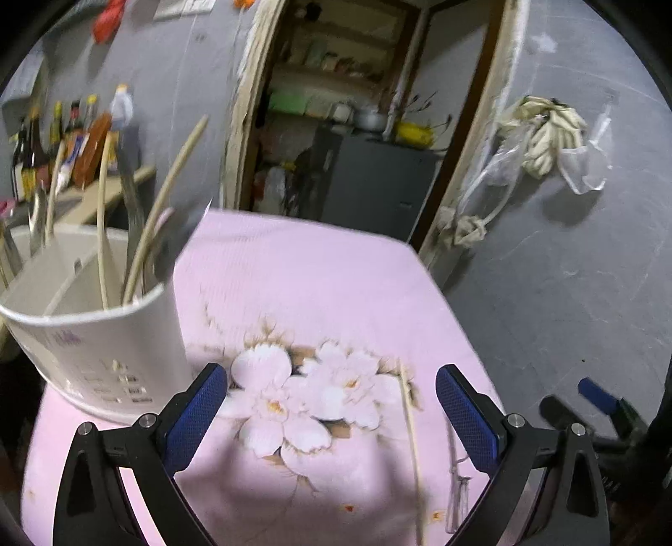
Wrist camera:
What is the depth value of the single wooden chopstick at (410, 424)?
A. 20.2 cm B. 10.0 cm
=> A
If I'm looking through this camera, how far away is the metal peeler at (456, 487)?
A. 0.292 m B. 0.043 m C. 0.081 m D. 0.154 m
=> D
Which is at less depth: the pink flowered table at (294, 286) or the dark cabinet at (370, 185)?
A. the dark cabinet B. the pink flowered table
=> B
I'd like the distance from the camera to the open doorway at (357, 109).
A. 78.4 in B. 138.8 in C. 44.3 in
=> C
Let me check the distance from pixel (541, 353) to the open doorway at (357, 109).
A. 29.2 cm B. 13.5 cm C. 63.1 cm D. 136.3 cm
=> D
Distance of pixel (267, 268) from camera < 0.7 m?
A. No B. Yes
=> B
